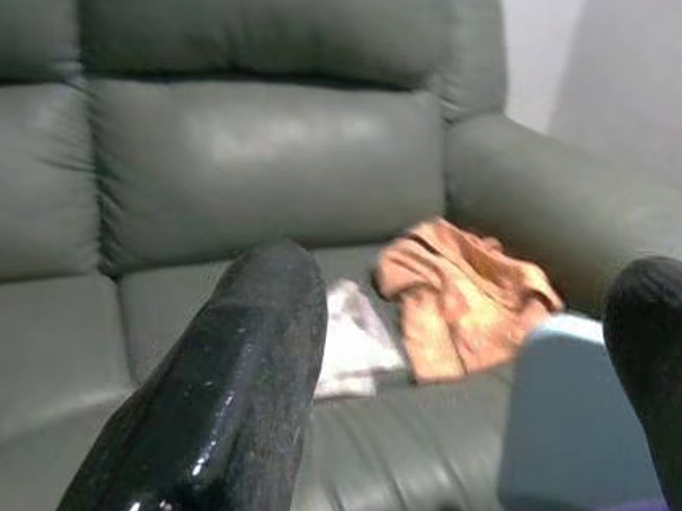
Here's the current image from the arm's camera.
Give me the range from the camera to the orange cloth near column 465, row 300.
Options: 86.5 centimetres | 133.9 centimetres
86.5 centimetres
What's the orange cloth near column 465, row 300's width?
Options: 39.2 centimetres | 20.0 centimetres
20.0 centimetres
